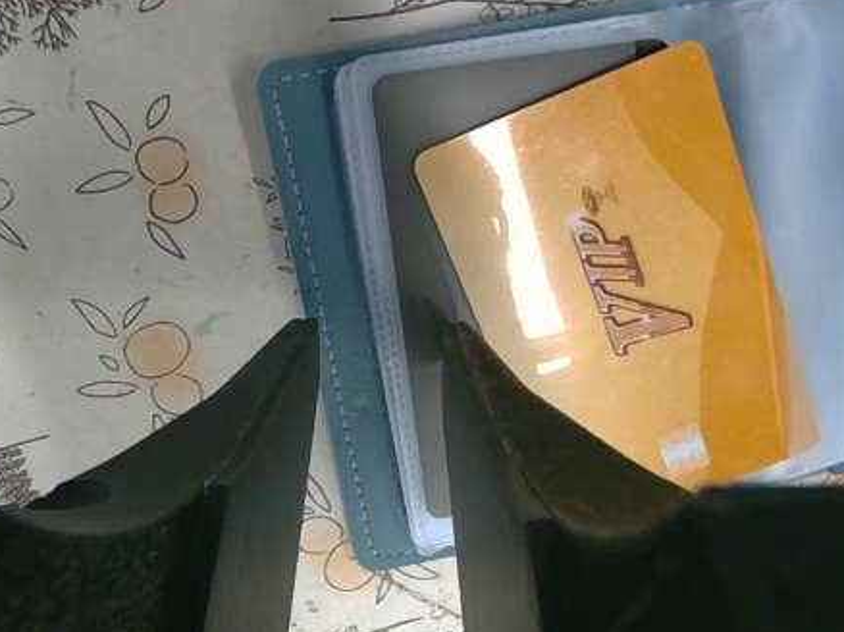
Query: The gold card closer than 8cm to the fingertips?
Result: yes
